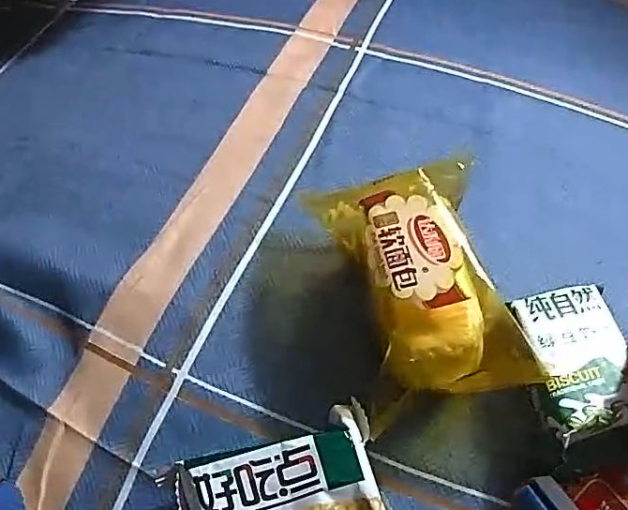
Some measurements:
Query: Measure the surface at <214, 420> to the surface at <266, 324>, straight line.
Result: 46 millimeters
Query: The surface at <79, 205> nearer to the lens than the surface at <266, 324>?
Result: No
Query: For this image, determine the depth of the surface at <214, 420>.
Result: 212 millimeters
Query: Give the depth of the surface at <177, 329> relative to the camera.
Result: 234 millimeters
Query: Length of the straight line joining the surface at <177, 329> and the surface at <174, 30>?
Result: 225 millimeters
Query: How far back from the lens is the surface at <290, 151>?
Result: 290 millimeters
Query: I want to know how far the surface at <79, 205> is from the surface at <9, 97>.
Result: 128 millimeters
